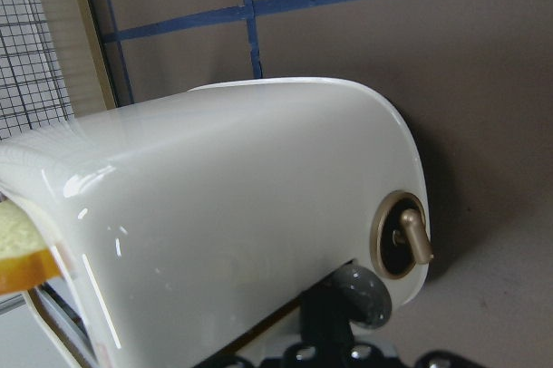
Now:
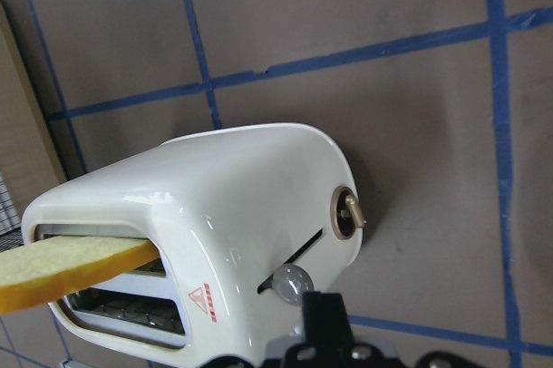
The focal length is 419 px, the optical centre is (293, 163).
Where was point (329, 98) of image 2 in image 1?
[410, 43]
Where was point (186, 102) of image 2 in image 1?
[225, 33]
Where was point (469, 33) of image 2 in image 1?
out of view
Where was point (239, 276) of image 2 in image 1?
[150, 340]
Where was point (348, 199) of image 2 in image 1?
[406, 217]
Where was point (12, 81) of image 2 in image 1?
out of view
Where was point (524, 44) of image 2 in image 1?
out of view
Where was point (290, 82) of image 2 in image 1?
[354, 11]
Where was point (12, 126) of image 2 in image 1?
[72, 45]
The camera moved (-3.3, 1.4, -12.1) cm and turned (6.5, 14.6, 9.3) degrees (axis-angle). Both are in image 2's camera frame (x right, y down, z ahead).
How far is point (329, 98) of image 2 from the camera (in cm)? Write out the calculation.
Same point in image 1: (410, 43)
Lens distortion: small
Without the rotation = (410, 43) rotated by (-6.5, -14.6, -9.3) degrees = (283, 88)
Disparity in x = 283 − 329 = -46 px
Pixels from centre = 283 − 293 = -10 px
Depth = (focal length × move right − pixels from centre × move ahead) / disparity = (419 × (-3.3) − (-10) × (-12.1)) / (-46) = (-1382.7 − 121) / (-46) = -1503.7 / (-46) = 32.7 cm
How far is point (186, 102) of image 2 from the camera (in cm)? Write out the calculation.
Same point in image 1: (225, 33)
Lens distortion: small
Without the rotation = (225, 33) rotated by (-6.5, -14.6, -9.3) degrees = (94, 97)
Disparity in x = 94 − 186 = -92 px
Pixels from centre = 94 − 293 = -199 px
Depth = (focal length × move right − pixels from centre × move ahead) / disparity = (419 × (-3.3) − (-199) × (-12.1)) / (-92) = (-1382.7 − 2407.9) / (-92) = -3790.6 / (-92) = 41.2 cm
